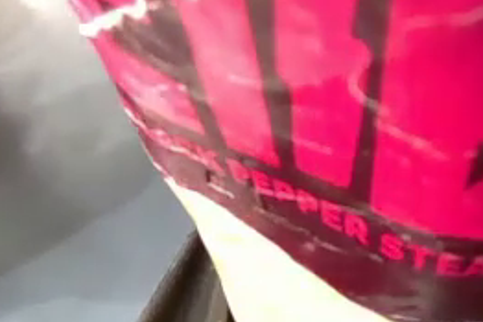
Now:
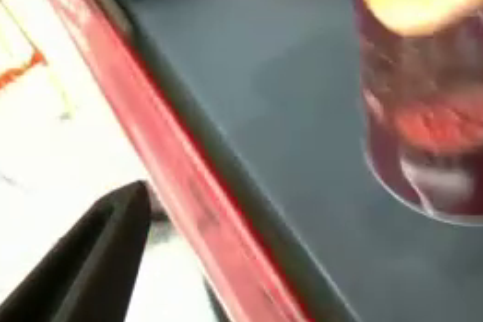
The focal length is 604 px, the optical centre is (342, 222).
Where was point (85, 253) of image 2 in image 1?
on the gripper
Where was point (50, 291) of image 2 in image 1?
on the gripper
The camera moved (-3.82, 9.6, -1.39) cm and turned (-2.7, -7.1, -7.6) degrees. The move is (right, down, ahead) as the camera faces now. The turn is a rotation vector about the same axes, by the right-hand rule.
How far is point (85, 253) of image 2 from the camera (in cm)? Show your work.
In image 1: it moves with the camera, so can't triangulate
Depth by eye ≈ 10.1 cm
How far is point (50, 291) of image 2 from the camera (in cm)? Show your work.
In image 1: it moves with the camera, so can't triangulate
Depth by eye ≈ 9.2 cm
